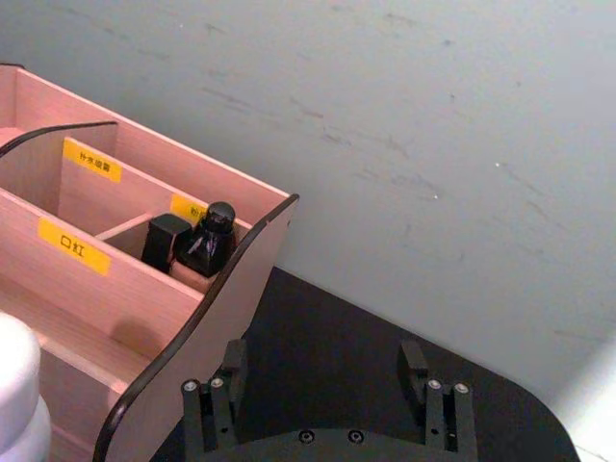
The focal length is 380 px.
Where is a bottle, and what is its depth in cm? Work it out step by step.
Pixel: (208, 249)
Endpoints: (193, 269), (233, 210)
Apparent size = sqrt((233 - 193)^2 + (269 - 210)^2) = 71 px
True size: about 4.1 cm
Distance from the camera = focal length * true size / apparent size = 380 * 4.1 / 71 = 21.9 cm
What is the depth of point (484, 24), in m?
0.32
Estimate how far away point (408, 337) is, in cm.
42.7
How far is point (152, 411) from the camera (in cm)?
18.2
